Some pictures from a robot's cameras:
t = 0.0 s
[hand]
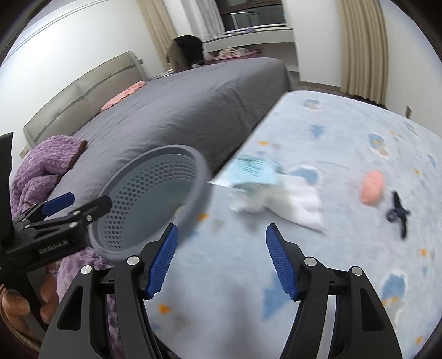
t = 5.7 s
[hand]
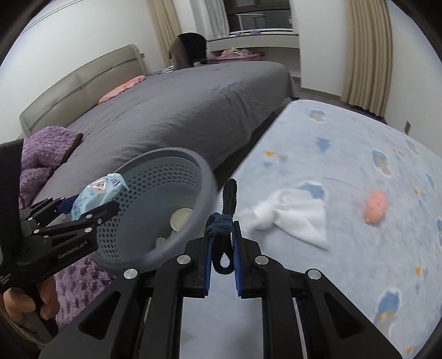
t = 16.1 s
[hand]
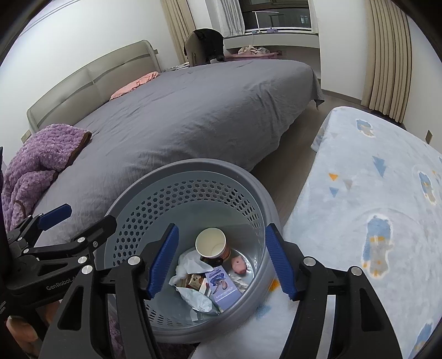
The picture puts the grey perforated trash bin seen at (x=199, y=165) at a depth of 10.8 inches.
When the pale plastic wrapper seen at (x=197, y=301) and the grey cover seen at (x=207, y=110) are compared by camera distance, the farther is the grey cover.
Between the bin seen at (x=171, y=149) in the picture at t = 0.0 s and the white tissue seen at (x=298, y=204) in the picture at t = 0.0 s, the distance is 10.9 inches.
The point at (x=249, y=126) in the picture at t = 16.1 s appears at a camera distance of 20.3 inches.
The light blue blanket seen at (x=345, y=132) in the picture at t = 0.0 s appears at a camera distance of 10.7 inches.
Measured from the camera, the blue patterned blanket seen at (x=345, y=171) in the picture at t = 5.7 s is 9.4 inches away.
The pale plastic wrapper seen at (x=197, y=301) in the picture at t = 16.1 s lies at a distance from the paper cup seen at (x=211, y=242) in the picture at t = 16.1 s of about 5.4 inches.
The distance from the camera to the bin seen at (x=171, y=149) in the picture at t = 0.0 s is 13.8 inches.
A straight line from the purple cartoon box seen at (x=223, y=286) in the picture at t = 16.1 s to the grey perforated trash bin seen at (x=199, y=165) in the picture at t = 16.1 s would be 8.4 inches long.
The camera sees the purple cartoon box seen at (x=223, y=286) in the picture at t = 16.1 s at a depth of 10.3 inches.
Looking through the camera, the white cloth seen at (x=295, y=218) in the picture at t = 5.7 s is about 7.6 inches away.
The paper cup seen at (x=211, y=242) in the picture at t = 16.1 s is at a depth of 14.6 inches.
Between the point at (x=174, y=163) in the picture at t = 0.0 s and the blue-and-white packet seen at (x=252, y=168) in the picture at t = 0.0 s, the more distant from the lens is the point at (x=174, y=163) in the picture at t = 0.0 s.
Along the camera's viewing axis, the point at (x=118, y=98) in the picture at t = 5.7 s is 47.7 inches out.
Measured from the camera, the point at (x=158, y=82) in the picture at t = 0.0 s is 54.7 inches away.
